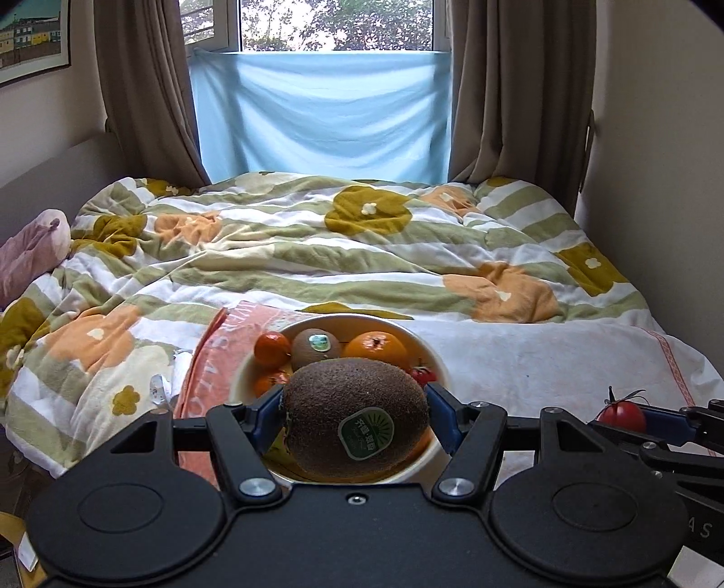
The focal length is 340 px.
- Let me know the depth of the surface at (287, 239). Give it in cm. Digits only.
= 92.1
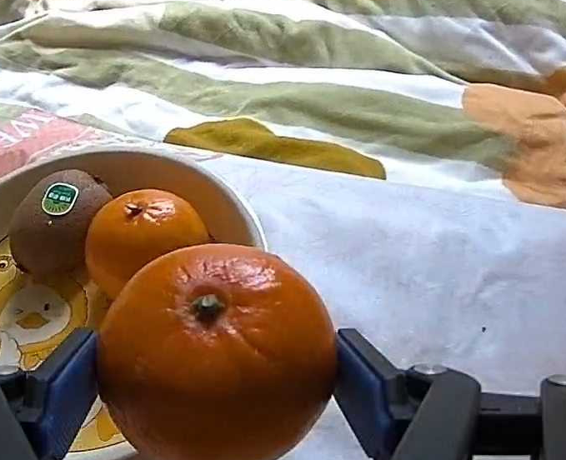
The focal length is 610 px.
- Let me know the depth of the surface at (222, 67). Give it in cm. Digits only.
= 79.5
